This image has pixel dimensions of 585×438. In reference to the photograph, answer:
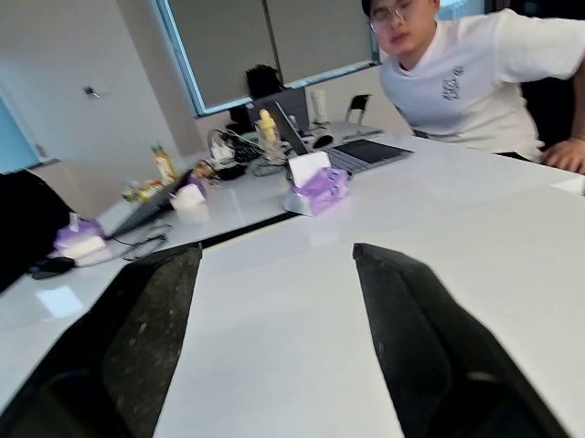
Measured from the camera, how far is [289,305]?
13.74 inches

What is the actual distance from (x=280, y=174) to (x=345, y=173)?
36.5 centimetres

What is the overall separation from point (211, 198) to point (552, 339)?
2.649 ft

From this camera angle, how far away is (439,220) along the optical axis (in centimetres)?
43.5

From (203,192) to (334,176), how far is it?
0.47 m

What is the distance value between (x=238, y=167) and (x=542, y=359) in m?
1.00

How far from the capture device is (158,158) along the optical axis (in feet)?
3.67

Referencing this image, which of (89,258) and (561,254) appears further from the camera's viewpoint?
(89,258)

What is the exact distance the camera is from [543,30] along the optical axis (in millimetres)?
598

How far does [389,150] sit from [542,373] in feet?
2.33

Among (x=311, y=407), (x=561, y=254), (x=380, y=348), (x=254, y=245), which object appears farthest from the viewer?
(x=254, y=245)

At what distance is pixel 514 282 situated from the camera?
0.960ft

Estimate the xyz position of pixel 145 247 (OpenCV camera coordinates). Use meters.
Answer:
(-0.318, 0.029, 0.634)

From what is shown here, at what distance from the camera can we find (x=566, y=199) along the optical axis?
39.7 centimetres

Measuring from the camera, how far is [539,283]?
0.927 ft

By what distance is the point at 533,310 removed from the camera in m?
0.26

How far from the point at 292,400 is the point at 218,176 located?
933 mm

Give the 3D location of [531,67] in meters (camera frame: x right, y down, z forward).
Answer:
(0.577, -0.391, 0.640)

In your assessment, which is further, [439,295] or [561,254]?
[561,254]

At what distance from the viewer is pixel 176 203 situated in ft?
2.68

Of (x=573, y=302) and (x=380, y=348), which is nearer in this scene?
(x=380, y=348)

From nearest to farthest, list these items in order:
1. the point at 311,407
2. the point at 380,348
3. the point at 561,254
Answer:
the point at 380,348 → the point at 311,407 → the point at 561,254

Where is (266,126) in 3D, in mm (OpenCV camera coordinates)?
(-71, -413, 1054)
